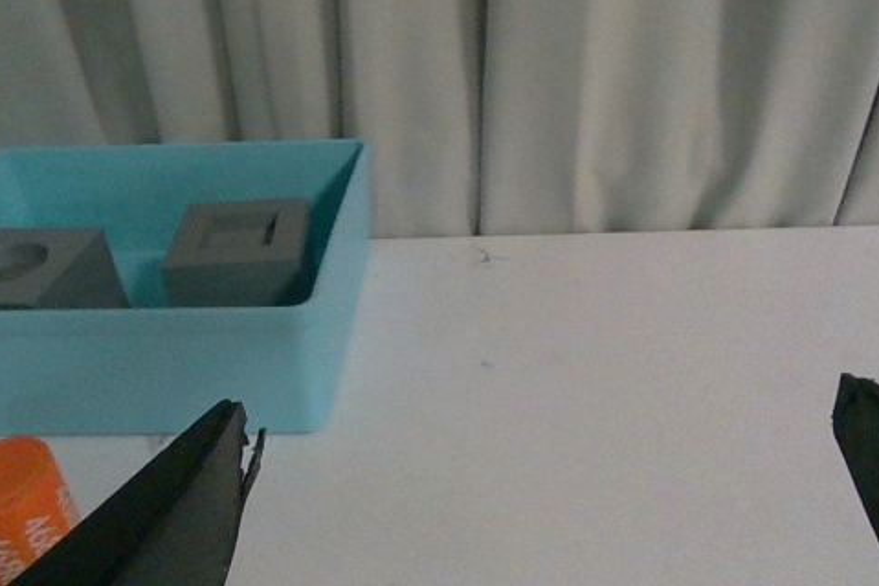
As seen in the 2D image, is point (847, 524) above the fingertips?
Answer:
No.
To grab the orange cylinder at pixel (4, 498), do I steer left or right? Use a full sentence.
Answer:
From the hand's current position, the orange cylinder at pixel (4, 498) is to the left.
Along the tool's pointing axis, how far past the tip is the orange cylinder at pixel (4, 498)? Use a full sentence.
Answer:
The orange cylinder at pixel (4, 498) lies ahead of the gripper tips, along the gripper axis, by 15.1 centimetres.
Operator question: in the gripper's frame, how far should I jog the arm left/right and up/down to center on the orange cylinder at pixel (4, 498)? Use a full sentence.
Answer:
The sideways and vertical offset from the gripper's axis to the orange cylinder at pixel (4, 498) is 21.3 centimetres left and 19.8 centimetres down.
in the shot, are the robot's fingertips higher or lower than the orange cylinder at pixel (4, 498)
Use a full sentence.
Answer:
In the shot, the robot's fingertips appear higher than the orange cylinder at pixel (4, 498).
